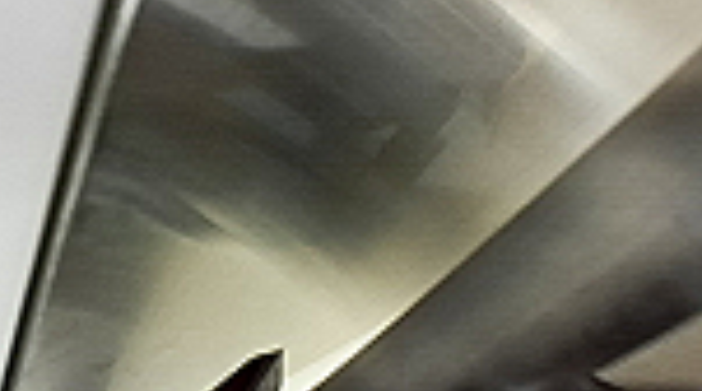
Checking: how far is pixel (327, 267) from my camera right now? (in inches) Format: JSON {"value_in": 11.6}
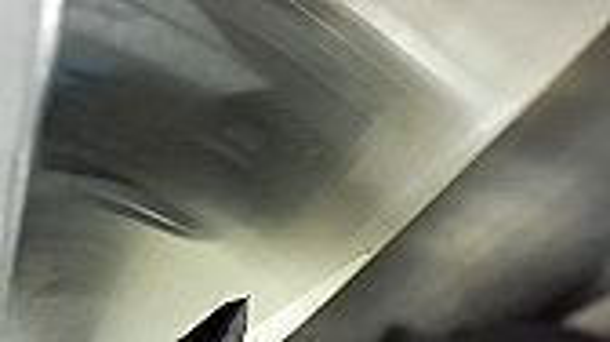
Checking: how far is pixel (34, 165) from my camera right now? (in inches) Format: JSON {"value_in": 5.8}
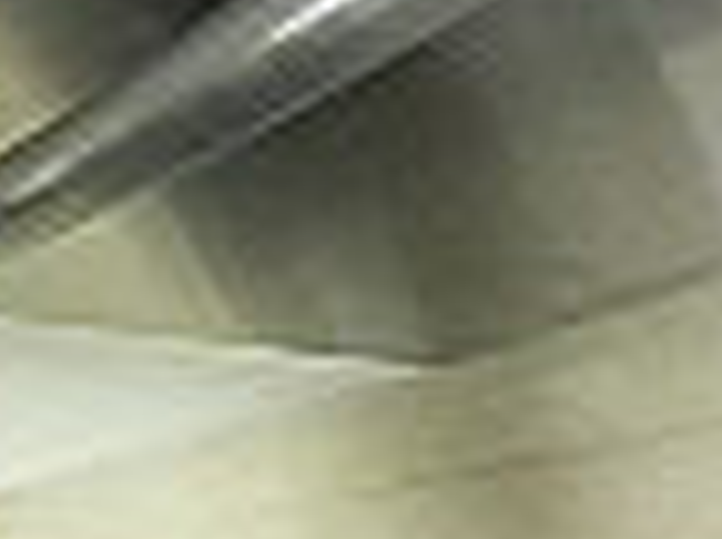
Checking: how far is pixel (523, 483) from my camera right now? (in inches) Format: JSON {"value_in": 37.3}
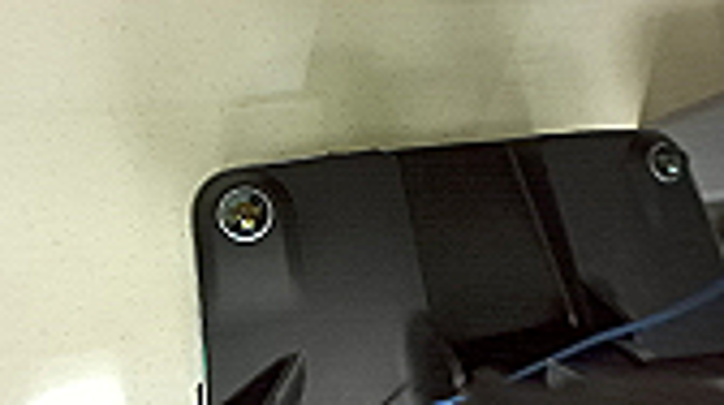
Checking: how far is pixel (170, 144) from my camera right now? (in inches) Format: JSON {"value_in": 25.9}
